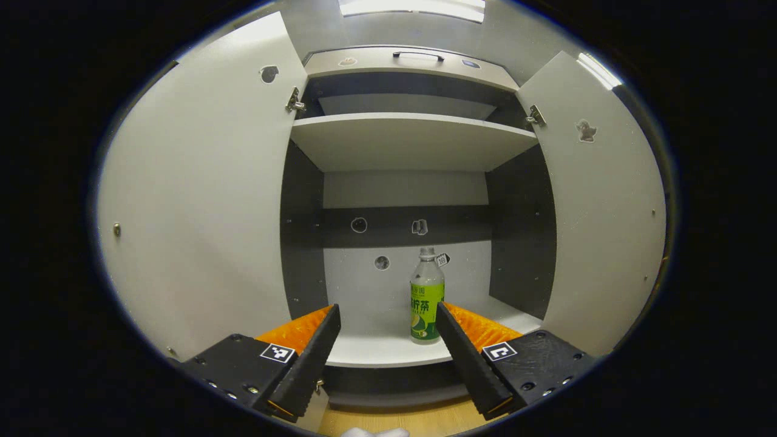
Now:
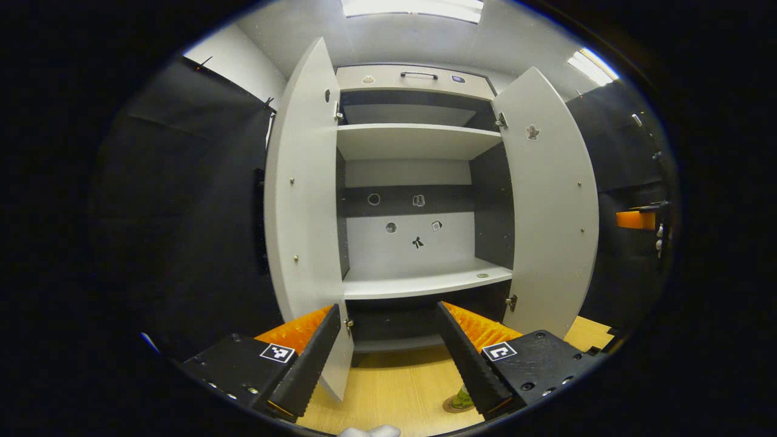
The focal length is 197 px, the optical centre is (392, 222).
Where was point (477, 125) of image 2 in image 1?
[500, 121]
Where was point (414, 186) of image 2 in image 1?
[413, 207]
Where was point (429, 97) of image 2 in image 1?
[433, 83]
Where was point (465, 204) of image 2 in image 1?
[480, 231]
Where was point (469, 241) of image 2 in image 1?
[484, 280]
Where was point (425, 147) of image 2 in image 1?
[429, 152]
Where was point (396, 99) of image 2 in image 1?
[387, 87]
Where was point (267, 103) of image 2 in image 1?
hidden
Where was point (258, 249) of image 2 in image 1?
hidden
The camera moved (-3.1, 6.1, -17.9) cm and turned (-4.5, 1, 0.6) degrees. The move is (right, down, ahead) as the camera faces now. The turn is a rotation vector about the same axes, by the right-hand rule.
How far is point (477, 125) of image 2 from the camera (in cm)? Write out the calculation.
In image 1: (500, 121)
Lens distortion: too large to triangulate
Estimated depth ~ 56.4 cm
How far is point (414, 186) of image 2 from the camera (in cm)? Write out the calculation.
In image 1: (413, 207)
Lens distortion: small
Corrected for the turn = (413, 207) rotated by (4.5, -1, -0.6) degrees = (409, 191)
Shift in x = 409 - 414 = -5 px, too small to triangulate
Estimated depth ~ 69.2 cm
